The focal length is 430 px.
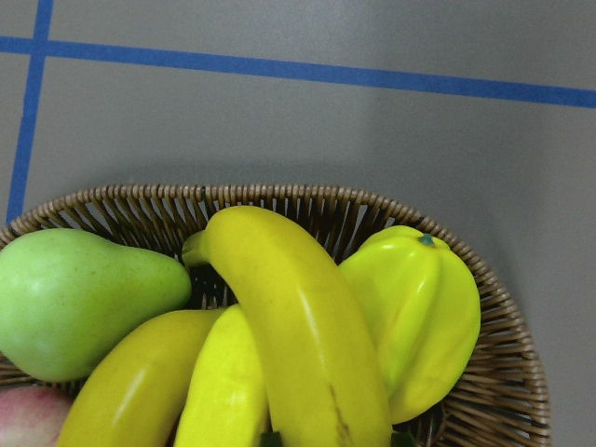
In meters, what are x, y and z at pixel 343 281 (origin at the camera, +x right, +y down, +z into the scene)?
(0.016, 0.022, 0.156)

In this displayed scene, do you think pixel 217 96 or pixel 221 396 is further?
pixel 217 96

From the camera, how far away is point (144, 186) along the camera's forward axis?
0.695ft

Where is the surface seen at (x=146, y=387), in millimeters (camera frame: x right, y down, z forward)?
(-62, 68, 175)

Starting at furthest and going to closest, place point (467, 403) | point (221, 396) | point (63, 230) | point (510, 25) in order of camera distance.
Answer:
point (510, 25) > point (467, 403) > point (63, 230) > point (221, 396)

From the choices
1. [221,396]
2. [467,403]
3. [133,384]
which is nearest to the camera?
[221,396]

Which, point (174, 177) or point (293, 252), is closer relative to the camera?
point (293, 252)

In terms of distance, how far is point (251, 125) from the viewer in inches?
10.07

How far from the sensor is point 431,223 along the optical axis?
20.2 cm

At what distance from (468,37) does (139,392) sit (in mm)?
251

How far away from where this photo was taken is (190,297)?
231 millimetres

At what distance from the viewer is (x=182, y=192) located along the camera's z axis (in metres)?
0.210

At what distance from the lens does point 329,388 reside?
12.5cm

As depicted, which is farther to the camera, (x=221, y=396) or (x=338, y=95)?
(x=338, y=95)

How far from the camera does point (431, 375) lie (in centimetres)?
18.2

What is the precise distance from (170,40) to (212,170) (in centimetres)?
8.4

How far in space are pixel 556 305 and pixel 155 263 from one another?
0.721 ft

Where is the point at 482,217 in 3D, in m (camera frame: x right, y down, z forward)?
(0.106, -0.003, 0.246)

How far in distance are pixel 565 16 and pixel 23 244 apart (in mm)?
307

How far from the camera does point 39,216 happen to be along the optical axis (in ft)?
0.715

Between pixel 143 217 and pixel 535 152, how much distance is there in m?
0.220

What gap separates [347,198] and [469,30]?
13.3cm

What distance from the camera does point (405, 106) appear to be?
0.250 meters
